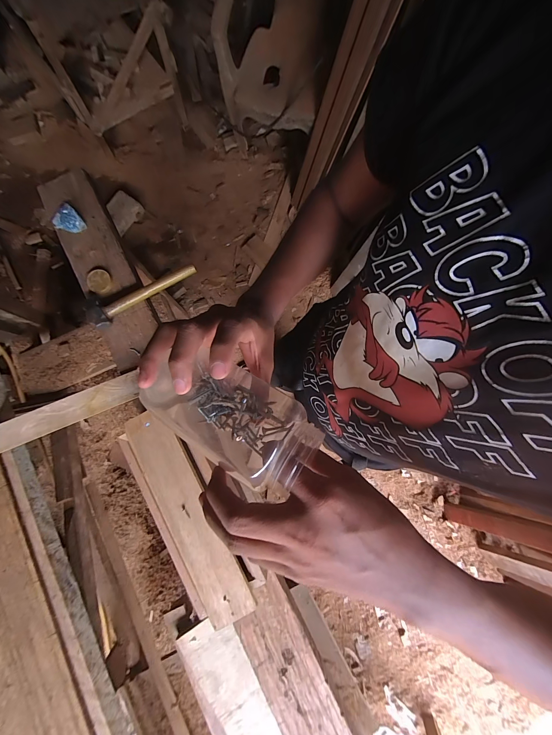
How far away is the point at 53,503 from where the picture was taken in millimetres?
1250

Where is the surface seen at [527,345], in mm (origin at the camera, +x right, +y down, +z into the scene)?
(150, -13, 163)

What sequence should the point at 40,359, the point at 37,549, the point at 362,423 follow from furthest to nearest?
the point at 40,359, the point at 37,549, the point at 362,423

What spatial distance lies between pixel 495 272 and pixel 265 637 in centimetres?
84.8

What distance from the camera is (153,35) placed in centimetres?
108.4

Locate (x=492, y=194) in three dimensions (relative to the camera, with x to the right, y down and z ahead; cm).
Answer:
(12.8, -10.2, 16.1)

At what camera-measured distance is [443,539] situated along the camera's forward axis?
1.311m

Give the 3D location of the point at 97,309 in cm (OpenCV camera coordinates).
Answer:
(-44.0, -14.2, 67.0)

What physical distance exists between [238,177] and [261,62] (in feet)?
1.495

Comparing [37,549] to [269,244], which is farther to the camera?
[269,244]

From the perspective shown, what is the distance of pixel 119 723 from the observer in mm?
630

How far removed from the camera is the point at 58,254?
1.356 m

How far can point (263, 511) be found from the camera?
18.9 centimetres

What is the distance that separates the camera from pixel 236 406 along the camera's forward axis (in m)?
0.277

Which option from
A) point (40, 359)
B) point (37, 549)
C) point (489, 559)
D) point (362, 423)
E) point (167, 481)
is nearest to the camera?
point (362, 423)

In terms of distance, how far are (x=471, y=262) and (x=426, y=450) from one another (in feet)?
0.555

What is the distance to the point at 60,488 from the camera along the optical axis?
2.708 feet

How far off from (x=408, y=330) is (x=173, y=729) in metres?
1.356

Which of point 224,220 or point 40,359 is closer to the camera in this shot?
point 40,359

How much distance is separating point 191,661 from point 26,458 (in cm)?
75.2

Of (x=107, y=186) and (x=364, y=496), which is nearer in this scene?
(x=364, y=496)

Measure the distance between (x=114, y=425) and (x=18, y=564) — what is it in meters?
0.737

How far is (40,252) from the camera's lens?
1294 mm
